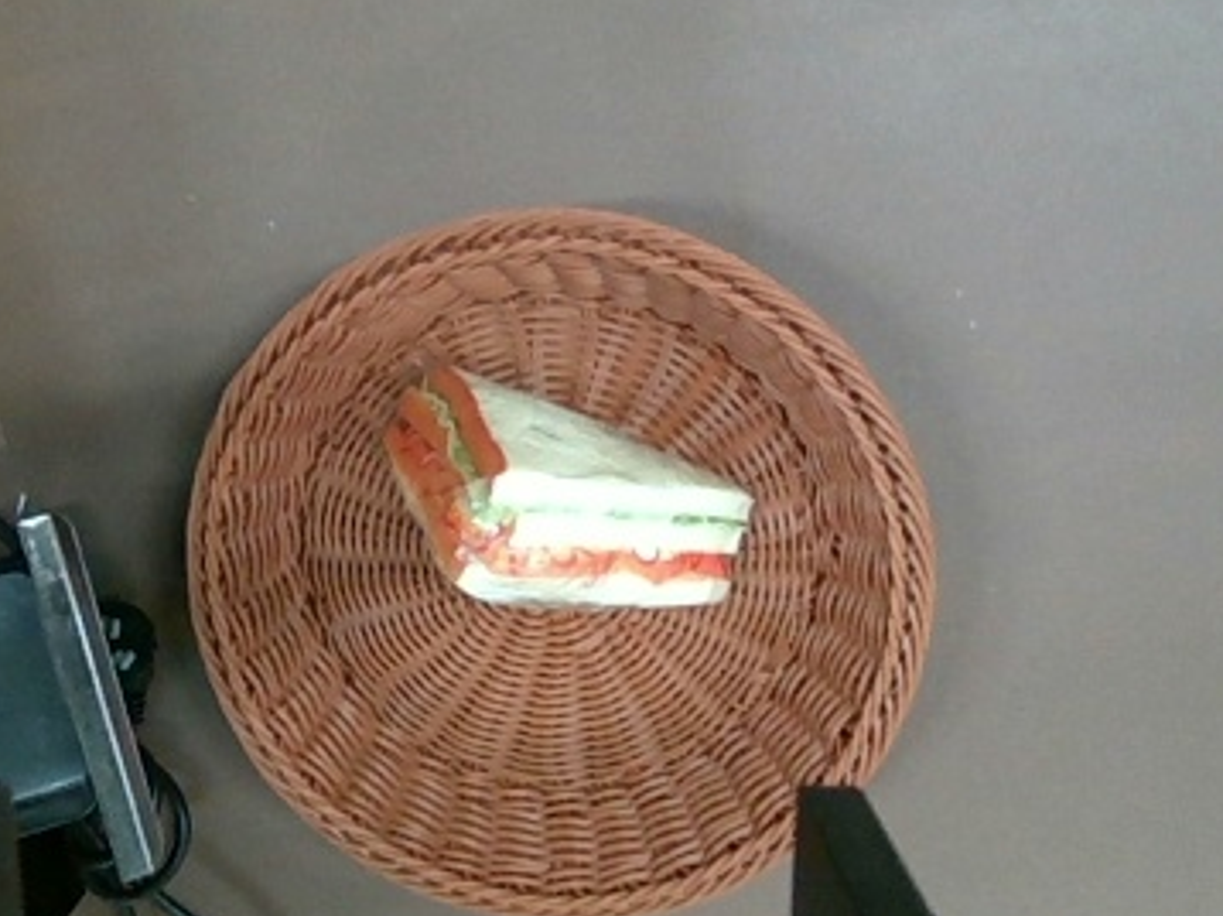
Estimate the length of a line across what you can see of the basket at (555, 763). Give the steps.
Real size ≈ 28.8 cm
Opposite edges: (189, 565), (930, 565)
Size in the image = 930 - 189 = 741 px
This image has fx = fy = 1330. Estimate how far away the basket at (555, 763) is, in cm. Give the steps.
Distance from the camera = focal length · real size / size in the image = 1330 · 28.8 / 741 = 51.7 cm
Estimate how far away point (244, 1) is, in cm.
53.9
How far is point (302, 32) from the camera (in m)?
0.539
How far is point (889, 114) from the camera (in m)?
0.524
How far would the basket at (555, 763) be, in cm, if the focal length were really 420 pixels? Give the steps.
Distance from the camera = focal length · real size / size in the image = 420 · 28.8 / 741 = 16.3 cm
